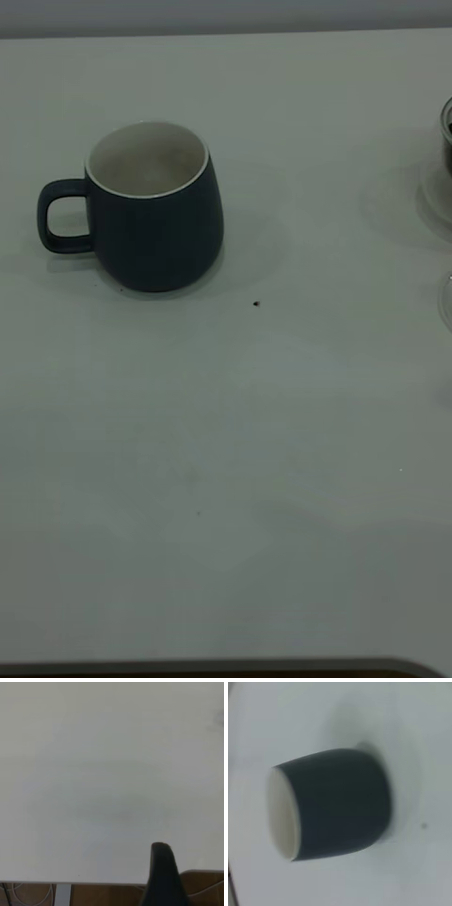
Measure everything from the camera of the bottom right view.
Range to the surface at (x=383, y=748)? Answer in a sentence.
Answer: The surface at (x=383, y=748) appears at a camera distance of 42.9cm.
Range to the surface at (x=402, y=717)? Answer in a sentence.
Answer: The surface at (x=402, y=717) appears at a camera distance of 39.8cm.
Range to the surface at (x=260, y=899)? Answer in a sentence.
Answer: The surface at (x=260, y=899) appears at a camera distance of 85.5cm.
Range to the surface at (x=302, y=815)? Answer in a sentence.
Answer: The surface at (x=302, y=815) appears at a camera distance of 38.9cm.
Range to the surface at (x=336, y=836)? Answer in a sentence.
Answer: The surface at (x=336, y=836) appears at a camera distance of 40.8cm.
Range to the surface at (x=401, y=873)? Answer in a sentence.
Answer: The surface at (x=401, y=873) appears at a camera distance of 43.9cm.
